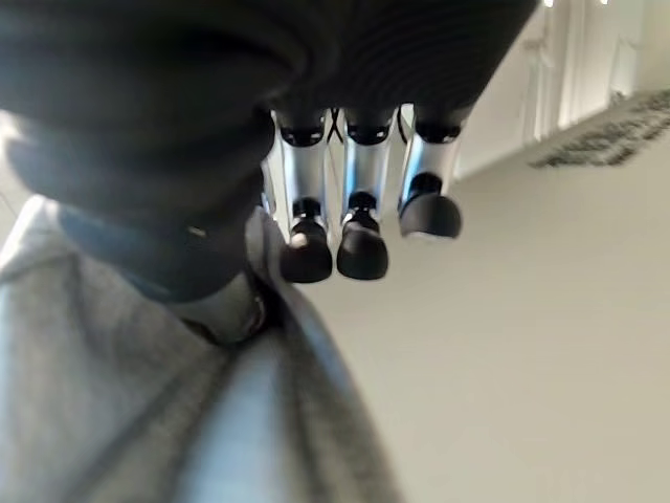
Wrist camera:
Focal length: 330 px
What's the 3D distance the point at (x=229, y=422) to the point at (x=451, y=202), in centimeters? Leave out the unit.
9.5
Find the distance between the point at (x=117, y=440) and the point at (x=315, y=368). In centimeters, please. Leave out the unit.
4.9
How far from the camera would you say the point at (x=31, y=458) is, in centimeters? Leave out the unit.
6.7
